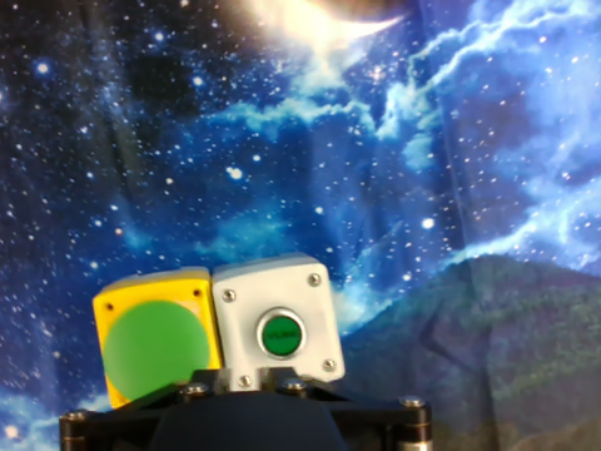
- depth from camera for the yellow box
[A] 57.9 centimetres [B] 32.1 centimetres [C] 188.1 centimetres [D] 104.4 centimetres
- B
- What width must the gripper clear to close on the tiny green button at pixel (282, 336)?
- 2.3 centimetres
- What depth would a depth sensor at the camera report for the tiny green button at pixel (282, 336)?
[A] 33.1 centimetres [B] 50.7 centimetres [C] 77.9 centimetres
- A
